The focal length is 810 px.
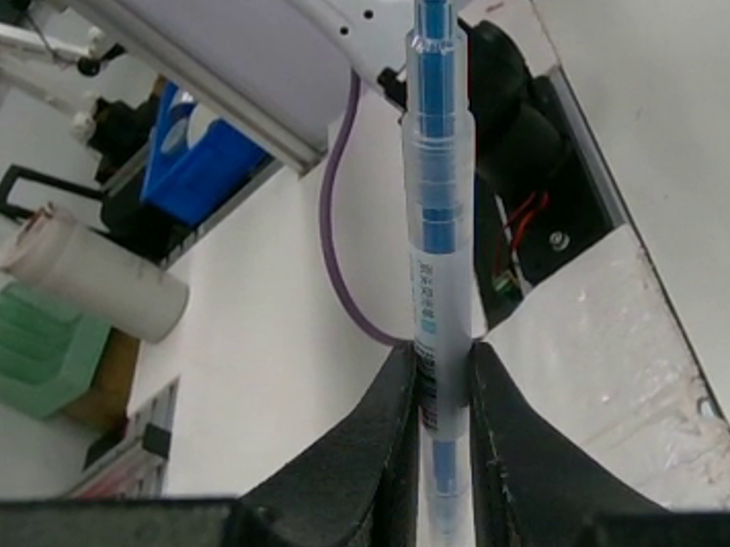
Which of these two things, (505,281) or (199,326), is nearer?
(505,281)

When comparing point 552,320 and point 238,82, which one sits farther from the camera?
point 238,82

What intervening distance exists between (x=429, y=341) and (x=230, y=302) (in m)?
0.767

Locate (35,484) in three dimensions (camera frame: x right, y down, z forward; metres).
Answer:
(-0.989, 0.637, 2.586)

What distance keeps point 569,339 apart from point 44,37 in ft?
4.158

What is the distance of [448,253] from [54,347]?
8.820 feet

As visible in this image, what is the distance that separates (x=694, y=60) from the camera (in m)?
0.540

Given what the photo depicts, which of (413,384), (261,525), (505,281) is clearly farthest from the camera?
(505,281)

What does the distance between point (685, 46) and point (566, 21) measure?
0.152 meters

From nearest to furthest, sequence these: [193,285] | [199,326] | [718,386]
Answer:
[718,386] < [199,326] < [193,285]

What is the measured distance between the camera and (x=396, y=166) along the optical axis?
0.769m

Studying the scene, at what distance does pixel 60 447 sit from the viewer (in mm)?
2700

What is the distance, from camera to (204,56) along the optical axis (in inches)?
32.59

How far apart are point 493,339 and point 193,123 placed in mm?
793

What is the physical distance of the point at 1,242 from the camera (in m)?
2.935

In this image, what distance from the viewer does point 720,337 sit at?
42.0 centimetres

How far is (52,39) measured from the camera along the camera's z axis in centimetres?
146.4

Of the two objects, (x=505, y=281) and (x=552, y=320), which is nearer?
(x=552, y=320)

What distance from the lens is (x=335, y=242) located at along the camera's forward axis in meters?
0.787

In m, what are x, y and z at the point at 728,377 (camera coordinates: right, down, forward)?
(0.190, 0.055, 0.405)

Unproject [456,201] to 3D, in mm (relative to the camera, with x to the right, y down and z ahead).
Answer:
(14, -11, 119)

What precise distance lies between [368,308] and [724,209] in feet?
1.042

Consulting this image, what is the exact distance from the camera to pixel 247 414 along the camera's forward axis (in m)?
0.744
